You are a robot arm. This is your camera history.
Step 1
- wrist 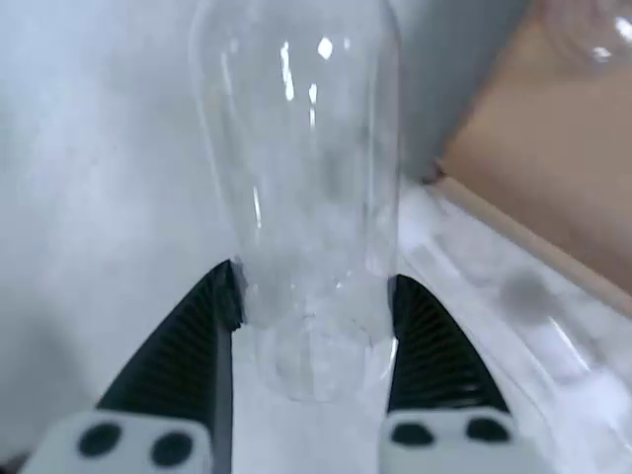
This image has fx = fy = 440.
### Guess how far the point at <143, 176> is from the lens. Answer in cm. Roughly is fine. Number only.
19

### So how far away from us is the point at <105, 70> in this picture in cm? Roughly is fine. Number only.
19

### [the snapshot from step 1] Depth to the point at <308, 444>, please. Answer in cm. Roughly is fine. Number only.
19

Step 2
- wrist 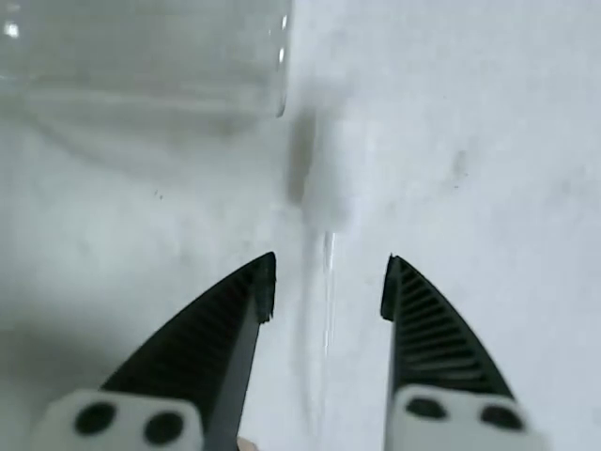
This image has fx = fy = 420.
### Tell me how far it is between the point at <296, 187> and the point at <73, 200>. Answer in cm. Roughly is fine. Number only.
8

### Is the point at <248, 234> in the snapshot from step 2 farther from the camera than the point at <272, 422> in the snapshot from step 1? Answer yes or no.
no

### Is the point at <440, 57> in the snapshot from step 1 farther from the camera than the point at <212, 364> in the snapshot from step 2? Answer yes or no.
yes

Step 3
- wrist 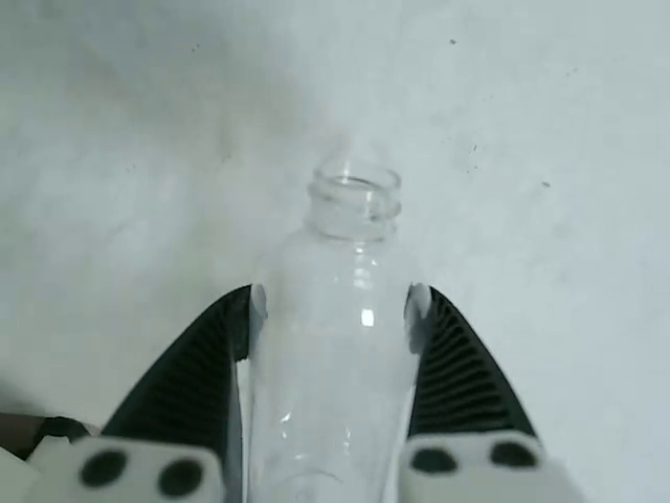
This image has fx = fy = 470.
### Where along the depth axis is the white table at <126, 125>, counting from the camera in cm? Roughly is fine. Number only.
17

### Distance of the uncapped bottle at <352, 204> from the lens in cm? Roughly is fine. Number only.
17

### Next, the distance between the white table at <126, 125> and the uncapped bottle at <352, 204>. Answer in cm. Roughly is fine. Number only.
8

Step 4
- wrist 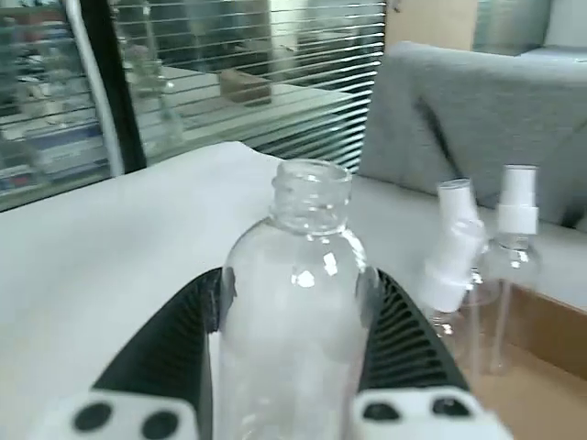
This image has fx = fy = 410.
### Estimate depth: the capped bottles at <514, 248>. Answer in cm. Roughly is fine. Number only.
26

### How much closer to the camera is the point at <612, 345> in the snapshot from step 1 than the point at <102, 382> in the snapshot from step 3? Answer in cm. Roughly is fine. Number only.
3

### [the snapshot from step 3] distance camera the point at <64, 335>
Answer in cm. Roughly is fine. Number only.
19

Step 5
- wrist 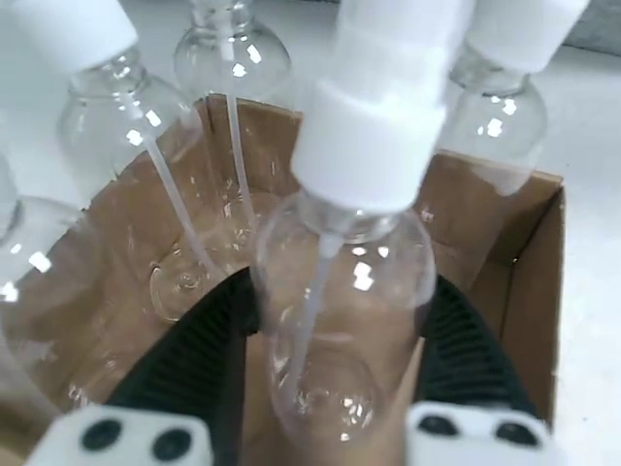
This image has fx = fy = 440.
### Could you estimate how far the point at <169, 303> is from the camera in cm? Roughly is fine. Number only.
18

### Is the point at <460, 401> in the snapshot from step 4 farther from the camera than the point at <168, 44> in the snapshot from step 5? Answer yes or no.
no

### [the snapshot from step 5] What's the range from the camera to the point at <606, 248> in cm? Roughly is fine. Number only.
21

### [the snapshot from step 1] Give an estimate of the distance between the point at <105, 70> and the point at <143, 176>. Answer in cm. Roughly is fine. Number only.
5

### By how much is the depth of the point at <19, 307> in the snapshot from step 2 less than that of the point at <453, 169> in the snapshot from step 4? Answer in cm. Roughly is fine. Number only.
24

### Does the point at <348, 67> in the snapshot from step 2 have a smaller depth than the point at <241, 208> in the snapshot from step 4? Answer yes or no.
yes

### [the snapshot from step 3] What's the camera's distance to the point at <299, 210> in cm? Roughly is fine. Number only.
18

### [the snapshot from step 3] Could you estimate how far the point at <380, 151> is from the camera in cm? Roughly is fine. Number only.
17

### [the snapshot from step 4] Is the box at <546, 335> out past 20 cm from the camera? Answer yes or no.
yes

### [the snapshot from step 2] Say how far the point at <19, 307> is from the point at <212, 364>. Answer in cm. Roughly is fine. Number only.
12

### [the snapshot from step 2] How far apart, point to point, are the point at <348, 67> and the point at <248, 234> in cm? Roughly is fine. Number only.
7

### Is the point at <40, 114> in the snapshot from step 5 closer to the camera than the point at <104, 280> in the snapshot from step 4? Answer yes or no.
yes

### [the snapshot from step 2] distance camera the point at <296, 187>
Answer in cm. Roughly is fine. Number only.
16

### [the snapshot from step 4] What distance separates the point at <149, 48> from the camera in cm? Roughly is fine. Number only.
65

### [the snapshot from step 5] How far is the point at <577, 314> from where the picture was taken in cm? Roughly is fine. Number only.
19

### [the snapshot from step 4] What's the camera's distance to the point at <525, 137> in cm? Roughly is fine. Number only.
33

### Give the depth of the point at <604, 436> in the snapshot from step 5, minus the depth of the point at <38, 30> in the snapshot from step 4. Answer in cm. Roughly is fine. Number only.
-38

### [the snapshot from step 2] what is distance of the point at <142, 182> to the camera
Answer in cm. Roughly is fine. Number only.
16

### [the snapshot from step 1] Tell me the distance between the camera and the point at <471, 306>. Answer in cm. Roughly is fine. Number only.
18

